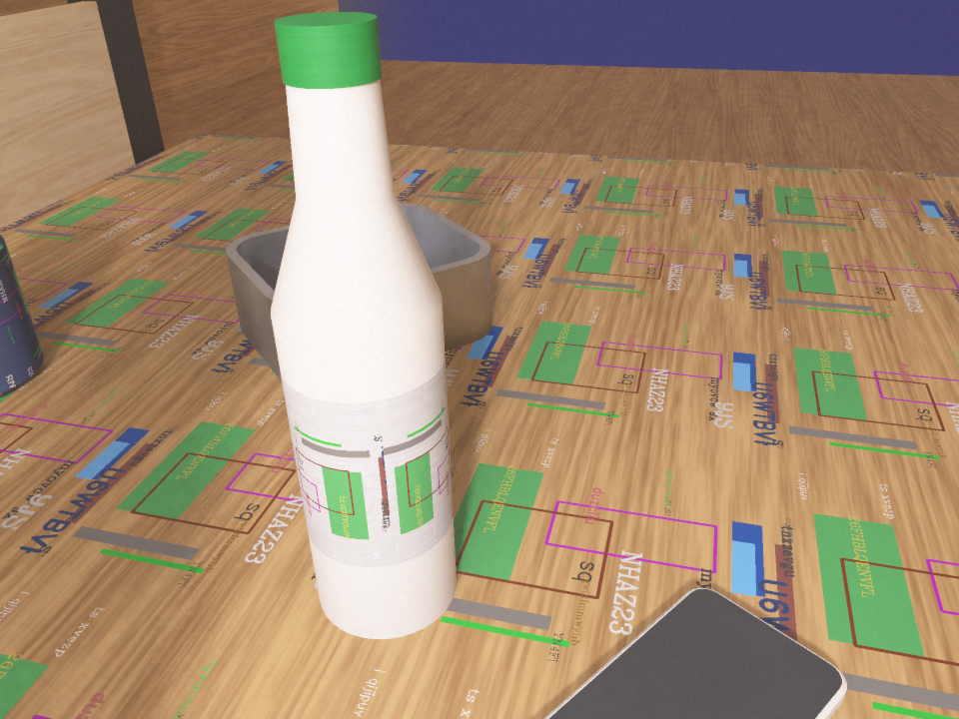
> How far away does the bottle at [361, 346] sit from the point where this was shot? Reply in plain English.
In this image, the depth of the bottle at [361, 346] is roughly 261 mm.
> Tell me which of the surface at [515, 404] and the surface at [339, 398] sits nearer to the lens. Reply in plain English.
Of the surface at [515, 404] and the surface at [339, 398], the camera is closer to the surface at [339, 398].
> What is the true 3D distance from the surface at [515, 404] to the surface at [283, 334]? Reply in plain English.
distance from the surface at [515, 404] to the surface at [283, 334] is roughly 227 mm
> The surface at [811, 101] is how far from the camera? Reply in plain English.
Looking through the camera, the surface at [811, 101] is about 3706 mm away.
> Looking at this photo, what's the depth of the surface at [616, 590]? Reply in plain English.
From the viewpoint of this photo, the surface at [616, 590] is 349 mm away.
> Camera distance of the surface at [283, 334]? Reply in plain English.
The surface at [283, 334] has a depth from the camera of 270 mm.
> Now find how far the surface at [717, 390] is from the bottle at [361, 346]. Reply in plain English.
The estimated distance from the surface at [717, 390] to the bottle at [361, 346] is 288 mm.
